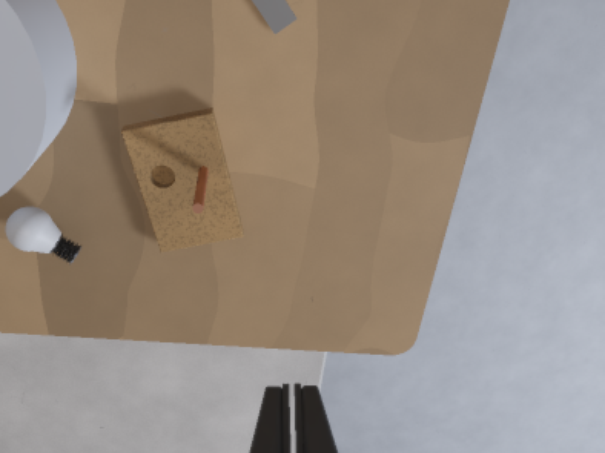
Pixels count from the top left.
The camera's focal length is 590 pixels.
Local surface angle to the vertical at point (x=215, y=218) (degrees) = 90
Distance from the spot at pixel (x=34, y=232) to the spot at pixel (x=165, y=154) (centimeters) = 7.4
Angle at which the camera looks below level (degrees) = 61
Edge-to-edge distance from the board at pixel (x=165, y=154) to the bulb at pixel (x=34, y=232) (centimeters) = 3.7
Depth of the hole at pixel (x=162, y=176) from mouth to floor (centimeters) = 0.5
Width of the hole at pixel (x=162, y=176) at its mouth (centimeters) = 1.2
